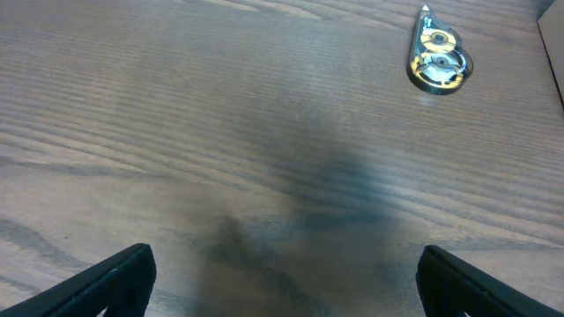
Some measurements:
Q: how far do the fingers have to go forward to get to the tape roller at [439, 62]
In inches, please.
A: I'd say 6.5 in.
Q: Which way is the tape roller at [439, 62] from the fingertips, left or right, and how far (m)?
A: 0.123 m right.
